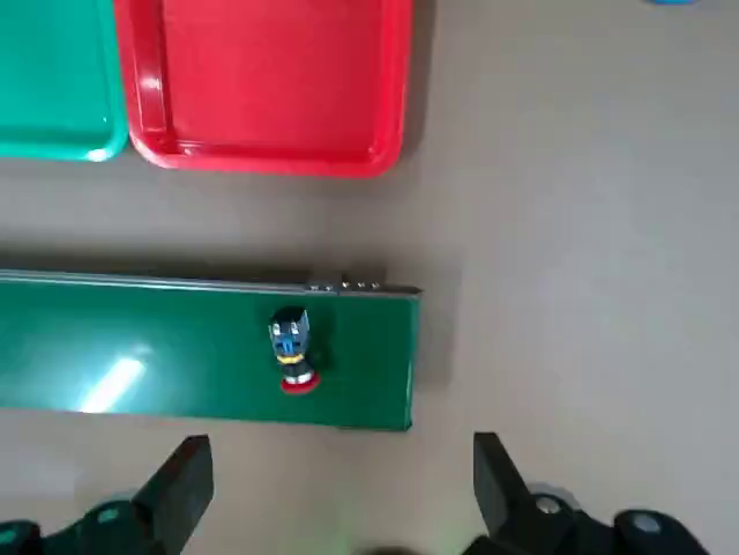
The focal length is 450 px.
distance from the conveyor seen at (208,389) to the point at (44,428)?
[1] 281 mm
[2] 173 mm
Answer: 1
distance from the point at (706,426) to the point at (245,223)?
[1] 597 mm
[2] 2804 mm
[3] 1293 mm
[4] 6080 mm
Answer: 1
distance from the point at (186,272) to the point at (204,47)?
[1] 797 mm
[2] 431 mm
[3] 233 mm
[4] 126 mm
Answer: 3
distance from the point at (133,214) to the point at (103,532)?
[1] 1011 mm
[2] 461 mm
[3] 2217 mm
Answer: 2
If you measured from the camera, would the point at (204,47) or the point at (186,272) be closer?
[1] the point at (186,272)
[2] the point at (204,47)
Answer: 2
